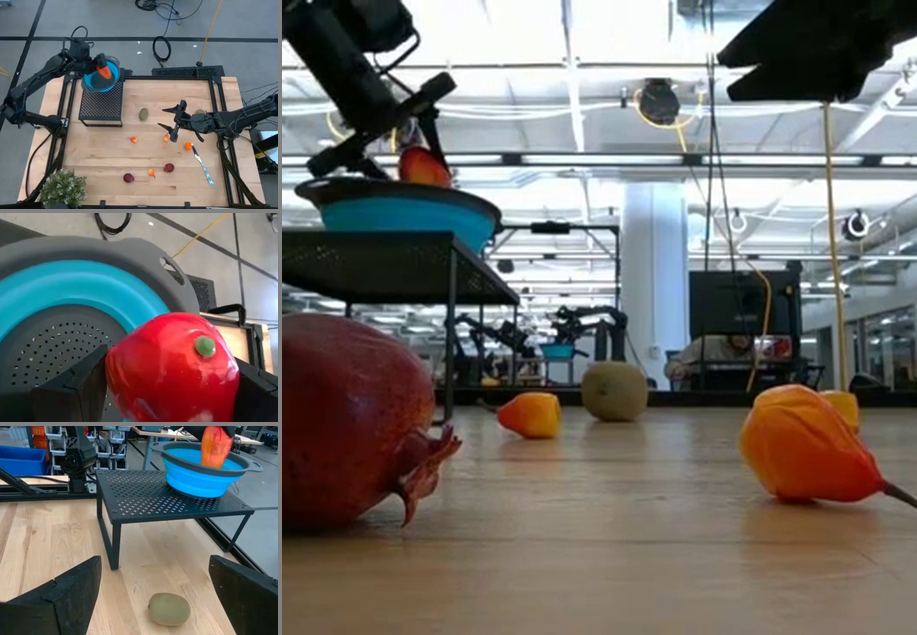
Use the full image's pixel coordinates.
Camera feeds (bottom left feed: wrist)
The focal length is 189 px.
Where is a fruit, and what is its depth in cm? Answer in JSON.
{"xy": [216, 445], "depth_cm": 37.3}
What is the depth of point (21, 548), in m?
0.416
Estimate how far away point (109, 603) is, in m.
0.341
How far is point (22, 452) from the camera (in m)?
2.067
